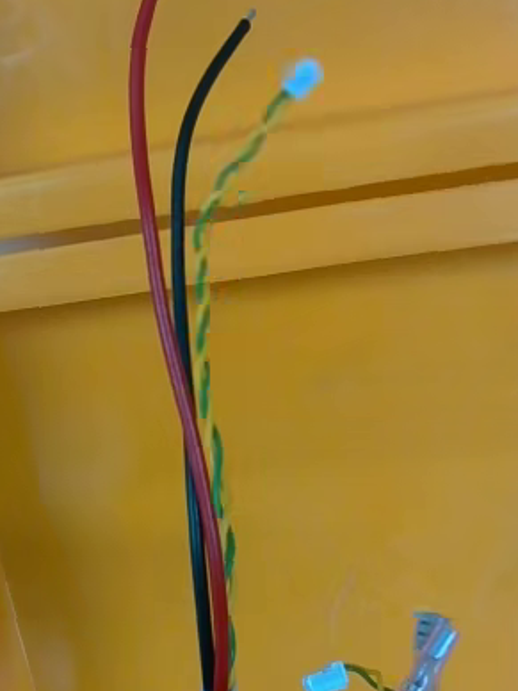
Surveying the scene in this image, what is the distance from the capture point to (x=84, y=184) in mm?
179

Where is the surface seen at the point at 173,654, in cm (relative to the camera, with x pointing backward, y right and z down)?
(-28.5, -3.6, 12.9)

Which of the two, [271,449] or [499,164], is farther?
[271,449]

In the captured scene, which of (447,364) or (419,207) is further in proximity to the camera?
(447,364)

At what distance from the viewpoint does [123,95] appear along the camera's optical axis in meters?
0.234

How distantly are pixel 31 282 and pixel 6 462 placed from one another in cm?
11.1

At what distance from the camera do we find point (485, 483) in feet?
0.858

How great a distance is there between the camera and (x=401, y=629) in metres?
0.278

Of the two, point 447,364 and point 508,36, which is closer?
point 508,36

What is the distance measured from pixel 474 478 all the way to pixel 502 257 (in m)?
0.081

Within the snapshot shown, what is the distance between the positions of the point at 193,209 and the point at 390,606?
0.182m

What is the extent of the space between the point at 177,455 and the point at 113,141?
0.114m

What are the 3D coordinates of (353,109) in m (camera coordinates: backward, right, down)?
(-0.233, 0.030, -0.076)

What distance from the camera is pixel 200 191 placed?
178 mm

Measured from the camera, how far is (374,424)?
0.845 ft

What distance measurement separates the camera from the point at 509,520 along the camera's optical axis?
0.870ft

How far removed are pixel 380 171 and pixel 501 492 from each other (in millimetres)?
143

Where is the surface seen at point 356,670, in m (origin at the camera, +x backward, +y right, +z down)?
(-0.280, 0.040, 0.132)

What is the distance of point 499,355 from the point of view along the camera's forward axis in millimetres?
250

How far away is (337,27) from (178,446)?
0.152m

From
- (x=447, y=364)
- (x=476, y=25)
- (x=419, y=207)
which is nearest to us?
(x=419, y=207)

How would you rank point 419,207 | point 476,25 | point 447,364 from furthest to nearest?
point 447,364
point 476,25
point 419,207

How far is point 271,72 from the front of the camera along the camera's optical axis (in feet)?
0.759
